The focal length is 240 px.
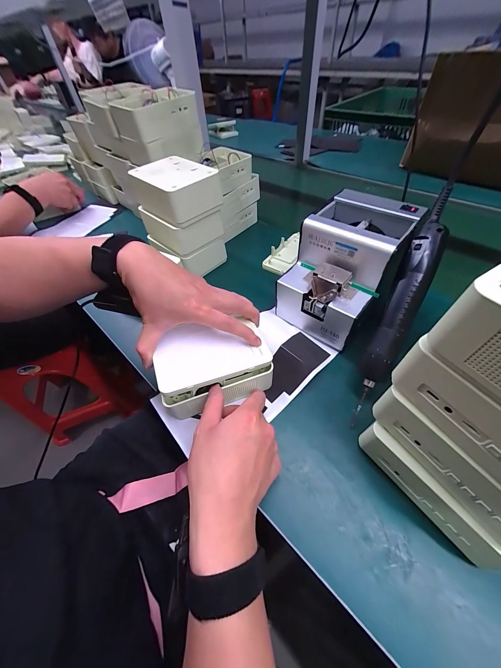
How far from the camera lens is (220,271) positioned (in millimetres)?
536

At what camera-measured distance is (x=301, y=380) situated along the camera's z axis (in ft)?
1.094

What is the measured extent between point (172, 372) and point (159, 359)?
0.083ft

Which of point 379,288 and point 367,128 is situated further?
point 367,128

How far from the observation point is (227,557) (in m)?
0.169

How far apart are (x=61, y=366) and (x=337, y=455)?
866 mm

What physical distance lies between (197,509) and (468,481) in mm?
209

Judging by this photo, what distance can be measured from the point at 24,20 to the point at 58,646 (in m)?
2.722

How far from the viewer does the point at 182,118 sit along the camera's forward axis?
0.470m

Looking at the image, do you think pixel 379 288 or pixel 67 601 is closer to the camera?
pixel 67 601

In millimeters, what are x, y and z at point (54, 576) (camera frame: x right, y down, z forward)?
(-176, 218, 218)

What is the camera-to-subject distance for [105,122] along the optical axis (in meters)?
0.503

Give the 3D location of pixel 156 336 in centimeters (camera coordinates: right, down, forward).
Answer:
(-10.7, 0.3, 27.6)

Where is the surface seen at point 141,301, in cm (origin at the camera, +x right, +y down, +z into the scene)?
(-11.7, -3.5, 26.1)

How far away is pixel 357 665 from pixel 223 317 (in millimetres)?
964

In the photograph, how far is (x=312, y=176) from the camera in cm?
86.0

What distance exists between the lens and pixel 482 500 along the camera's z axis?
0.181m

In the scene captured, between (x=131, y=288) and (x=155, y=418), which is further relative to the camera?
(x=155, y=418)

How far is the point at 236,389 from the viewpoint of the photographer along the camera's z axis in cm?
29.7

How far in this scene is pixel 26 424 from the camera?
1226 millimetres

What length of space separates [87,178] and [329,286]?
2.738 feet

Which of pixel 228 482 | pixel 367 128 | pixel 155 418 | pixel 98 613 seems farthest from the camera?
pixel 367 128

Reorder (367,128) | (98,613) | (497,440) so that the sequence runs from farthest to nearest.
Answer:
1. (367,128)
2. (98,613)
3. (497,440)
